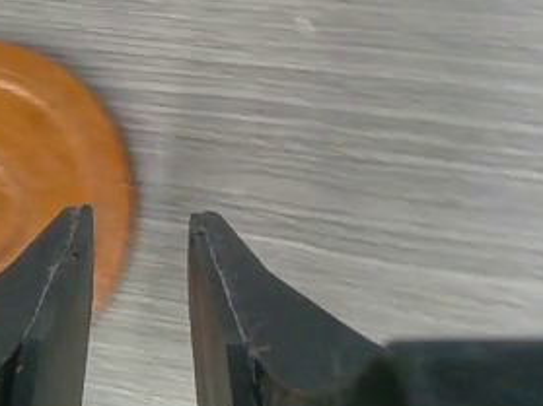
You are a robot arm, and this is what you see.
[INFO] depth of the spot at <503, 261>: 9.7 inches.
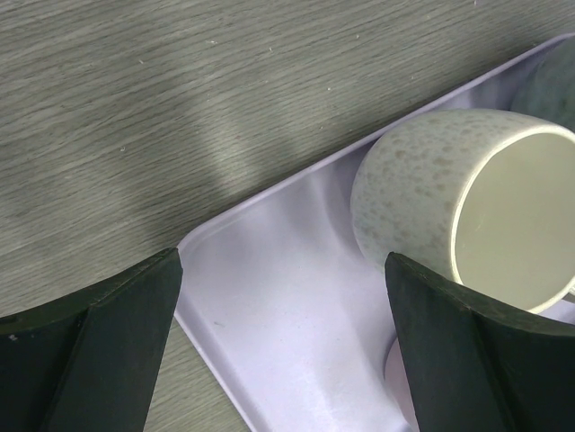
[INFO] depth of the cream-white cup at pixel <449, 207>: 4.9 inches.
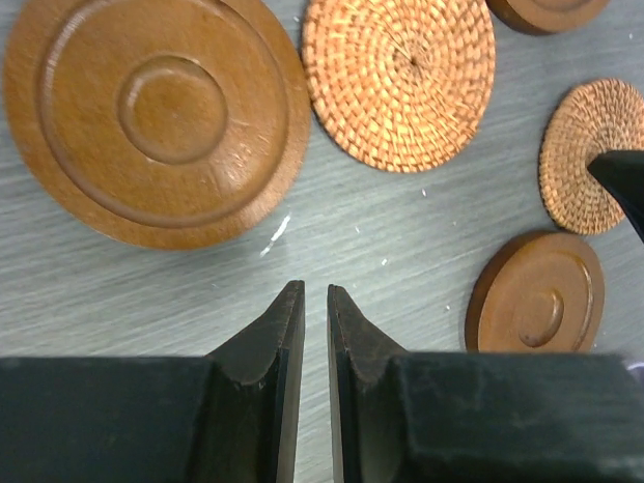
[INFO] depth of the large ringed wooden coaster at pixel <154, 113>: 6.1 inches.
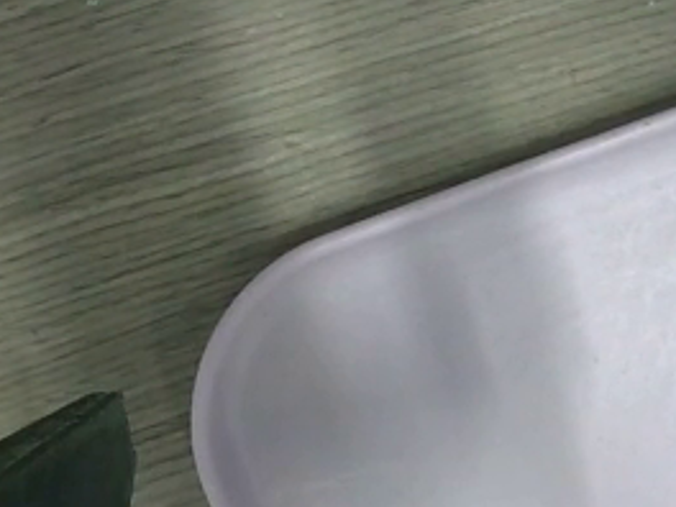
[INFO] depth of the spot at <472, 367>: 7.7 inches.
